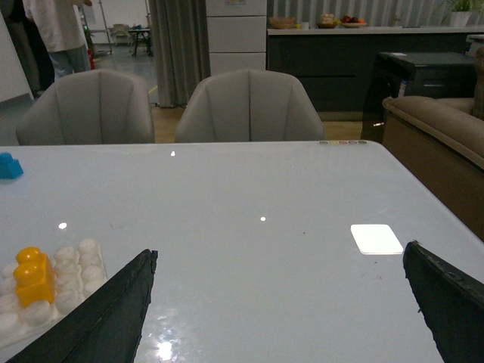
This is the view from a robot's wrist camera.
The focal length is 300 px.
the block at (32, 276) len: 7 cm
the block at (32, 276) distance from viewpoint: 36 cm
